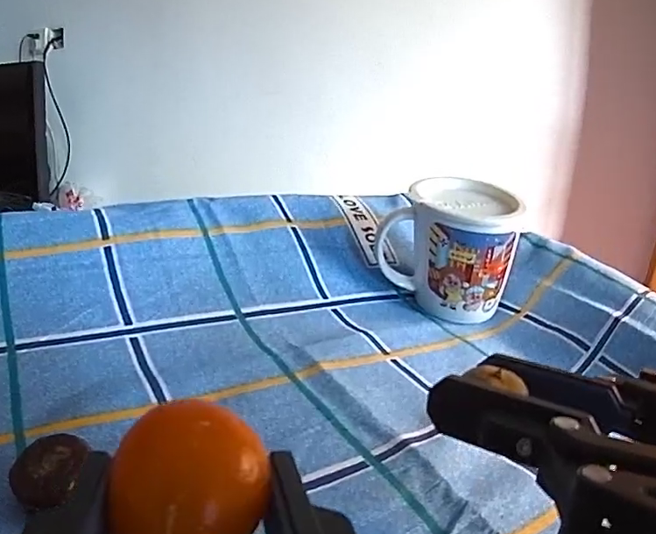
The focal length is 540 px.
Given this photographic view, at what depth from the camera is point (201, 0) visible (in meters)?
1.238

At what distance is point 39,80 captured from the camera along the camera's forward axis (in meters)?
1.307

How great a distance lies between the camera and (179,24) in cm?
128.1

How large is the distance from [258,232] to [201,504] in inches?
13.56

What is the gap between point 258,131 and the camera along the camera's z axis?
4.252 ft

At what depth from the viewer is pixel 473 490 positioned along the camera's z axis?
0.233m

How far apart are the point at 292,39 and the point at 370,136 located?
29.1cm

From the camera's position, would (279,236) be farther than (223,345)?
Yes

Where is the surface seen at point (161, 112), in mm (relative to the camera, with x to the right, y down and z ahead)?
(-436, -433, 1381)

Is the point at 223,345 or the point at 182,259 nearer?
the point at 223,345

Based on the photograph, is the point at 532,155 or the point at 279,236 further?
the point at 532,155

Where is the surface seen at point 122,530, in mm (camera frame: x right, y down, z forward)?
(-38, 50, 88)

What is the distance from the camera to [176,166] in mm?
1413

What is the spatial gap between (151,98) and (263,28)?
1.285 ft

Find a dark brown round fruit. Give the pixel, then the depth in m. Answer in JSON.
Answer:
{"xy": [48, 470], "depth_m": 0.178}

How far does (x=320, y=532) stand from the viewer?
0.086 meters

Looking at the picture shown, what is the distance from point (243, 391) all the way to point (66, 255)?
6.49 inches

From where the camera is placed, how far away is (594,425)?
12.4 cm
